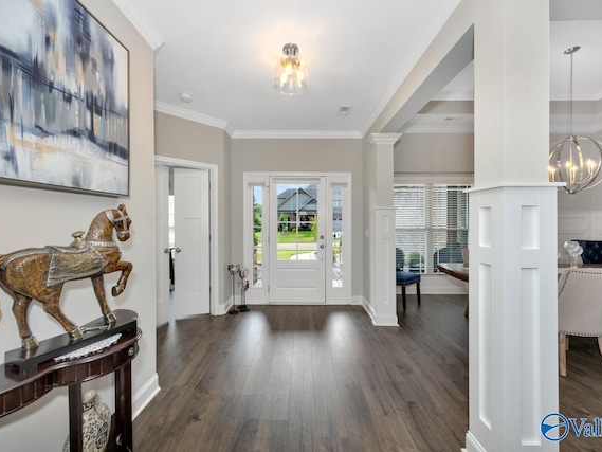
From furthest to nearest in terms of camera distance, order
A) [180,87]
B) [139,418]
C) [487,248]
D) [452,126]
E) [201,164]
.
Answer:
[452,126], [201,164], [180,87], [139,418], [487,248]

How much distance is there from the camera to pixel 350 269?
4.58 m

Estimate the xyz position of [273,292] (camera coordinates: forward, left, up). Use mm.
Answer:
(4663, 421, -1040)

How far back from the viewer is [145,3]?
1924 millimetres

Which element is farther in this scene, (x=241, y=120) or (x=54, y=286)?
(x=241, y=120)

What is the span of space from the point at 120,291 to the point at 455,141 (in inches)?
207

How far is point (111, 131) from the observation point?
169cm

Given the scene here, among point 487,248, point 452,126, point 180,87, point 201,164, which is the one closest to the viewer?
point 487,248

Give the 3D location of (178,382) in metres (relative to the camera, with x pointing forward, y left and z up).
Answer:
(2.41, 0.97, -1.25)

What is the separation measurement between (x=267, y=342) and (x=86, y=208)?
2.18 metres

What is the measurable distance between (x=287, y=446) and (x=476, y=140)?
1.98m

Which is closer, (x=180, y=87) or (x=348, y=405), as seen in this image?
(x=348, y=405)

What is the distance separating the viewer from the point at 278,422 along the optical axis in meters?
1.90

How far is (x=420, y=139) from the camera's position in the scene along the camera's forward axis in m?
5.00

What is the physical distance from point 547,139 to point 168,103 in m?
3.55

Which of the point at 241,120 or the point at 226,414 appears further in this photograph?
the point at 241,120

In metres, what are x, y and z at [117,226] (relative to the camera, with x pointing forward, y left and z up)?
(1.45, 0.87, 0.00)

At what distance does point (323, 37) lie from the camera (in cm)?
221

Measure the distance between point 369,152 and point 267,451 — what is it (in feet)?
11.5

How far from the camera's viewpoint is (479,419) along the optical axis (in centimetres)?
146

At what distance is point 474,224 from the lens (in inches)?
59.3

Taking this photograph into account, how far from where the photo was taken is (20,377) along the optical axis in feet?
3.33

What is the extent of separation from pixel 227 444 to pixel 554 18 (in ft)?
10.4
